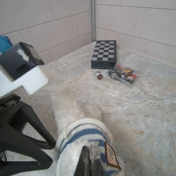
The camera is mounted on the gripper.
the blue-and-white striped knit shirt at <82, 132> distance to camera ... 15.1cm
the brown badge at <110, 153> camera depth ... 14.2cm
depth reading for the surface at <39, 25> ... 55.0cm
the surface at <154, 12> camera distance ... 48.3cm
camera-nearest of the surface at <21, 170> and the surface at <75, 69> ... The surface at <21, 170>
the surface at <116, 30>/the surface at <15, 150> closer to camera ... The surface at <15, 150>
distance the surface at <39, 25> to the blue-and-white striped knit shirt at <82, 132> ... 60.5cm
